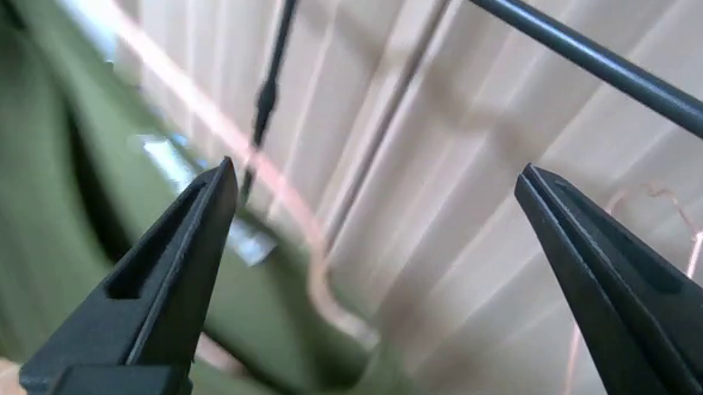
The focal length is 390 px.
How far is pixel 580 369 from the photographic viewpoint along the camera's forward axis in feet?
2.684

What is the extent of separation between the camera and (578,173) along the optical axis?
25.02 inches

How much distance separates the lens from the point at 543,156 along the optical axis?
2.137ft

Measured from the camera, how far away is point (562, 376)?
0.860 meters

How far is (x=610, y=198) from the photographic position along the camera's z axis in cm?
63.0

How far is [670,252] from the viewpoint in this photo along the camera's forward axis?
609 millimetres

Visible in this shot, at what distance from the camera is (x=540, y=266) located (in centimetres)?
76.5

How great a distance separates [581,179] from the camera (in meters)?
0.644

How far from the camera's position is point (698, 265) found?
23.83 inches
